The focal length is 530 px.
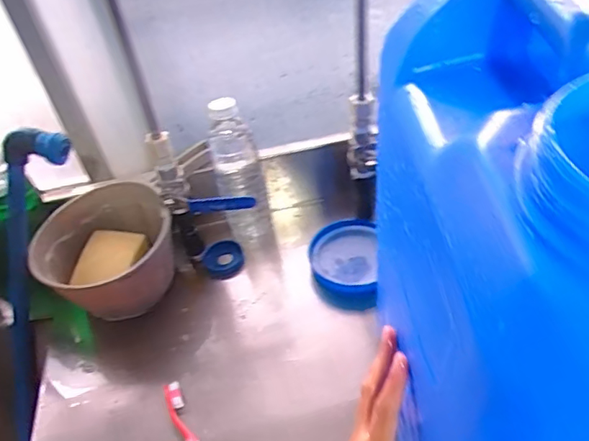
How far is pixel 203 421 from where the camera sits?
58.5cm

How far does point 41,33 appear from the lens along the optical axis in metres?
0.744

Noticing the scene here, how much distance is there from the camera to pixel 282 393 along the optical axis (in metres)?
0.599

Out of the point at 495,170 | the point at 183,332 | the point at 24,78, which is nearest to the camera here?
the point at 495,170

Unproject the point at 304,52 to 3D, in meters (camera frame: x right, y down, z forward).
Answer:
(0.016, -0.241, 0.779)

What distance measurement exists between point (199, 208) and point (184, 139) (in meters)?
0.240

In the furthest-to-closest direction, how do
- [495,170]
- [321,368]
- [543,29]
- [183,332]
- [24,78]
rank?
[24,78] → [183,332] → [321,368] → [543,29] → [495,170]

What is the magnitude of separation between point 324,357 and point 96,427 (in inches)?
10.86

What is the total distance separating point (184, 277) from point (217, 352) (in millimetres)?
151

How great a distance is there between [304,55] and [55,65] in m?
0.352

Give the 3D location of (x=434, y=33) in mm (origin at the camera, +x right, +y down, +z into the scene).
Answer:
(94, -125, 358)

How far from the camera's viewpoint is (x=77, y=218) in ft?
2.507

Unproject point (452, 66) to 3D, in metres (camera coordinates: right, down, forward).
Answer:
(0.108, -0.105, 0.365)

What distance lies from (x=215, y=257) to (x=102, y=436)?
27.6cm

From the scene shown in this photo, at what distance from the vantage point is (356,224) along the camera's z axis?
2.472 ft

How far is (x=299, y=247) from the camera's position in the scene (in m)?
0.845

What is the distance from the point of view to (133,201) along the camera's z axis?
2.491ft

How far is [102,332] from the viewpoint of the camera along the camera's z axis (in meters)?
0.710

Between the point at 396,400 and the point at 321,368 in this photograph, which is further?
the point at 321,368

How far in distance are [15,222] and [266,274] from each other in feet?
1.101

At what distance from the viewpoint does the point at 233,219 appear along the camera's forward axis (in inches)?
31.46

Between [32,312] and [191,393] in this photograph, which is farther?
[32,312]

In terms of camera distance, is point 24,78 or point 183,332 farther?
point 24,78
